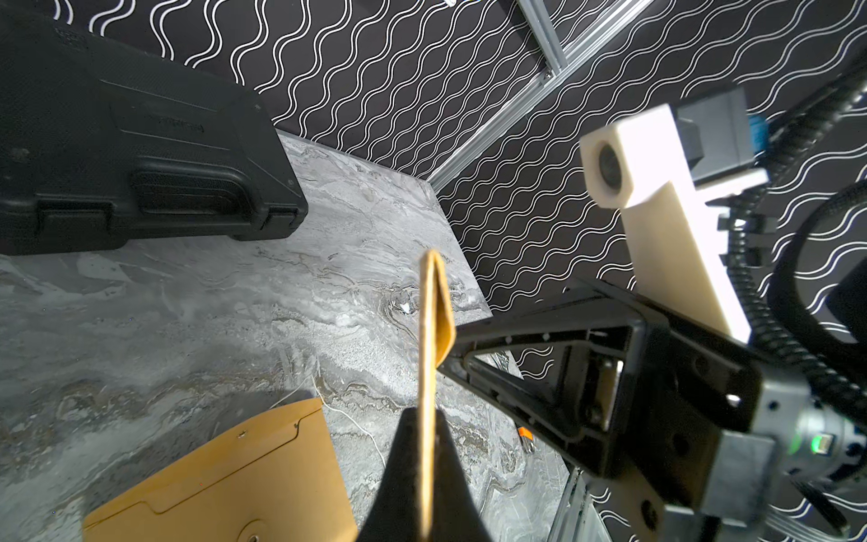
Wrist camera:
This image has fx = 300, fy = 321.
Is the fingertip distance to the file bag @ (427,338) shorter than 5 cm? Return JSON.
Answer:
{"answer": true}
